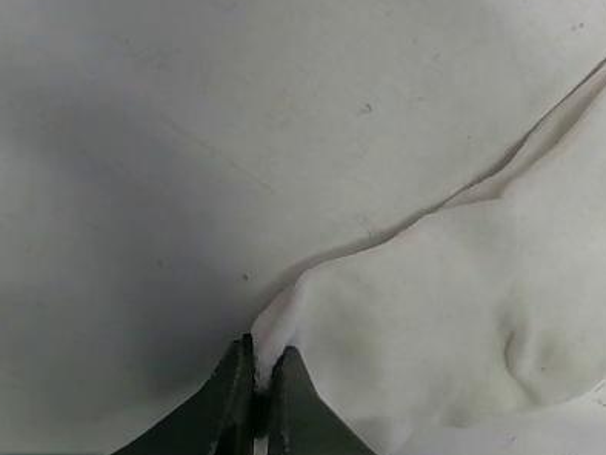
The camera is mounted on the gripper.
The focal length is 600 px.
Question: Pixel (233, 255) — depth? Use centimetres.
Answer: 14.1 centimeters.

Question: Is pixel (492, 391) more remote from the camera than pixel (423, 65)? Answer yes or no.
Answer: Yes.

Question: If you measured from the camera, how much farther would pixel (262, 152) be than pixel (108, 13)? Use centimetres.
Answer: 2.6 centimeters.

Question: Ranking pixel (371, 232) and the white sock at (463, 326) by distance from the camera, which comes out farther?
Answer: The white sock at (463, 326).

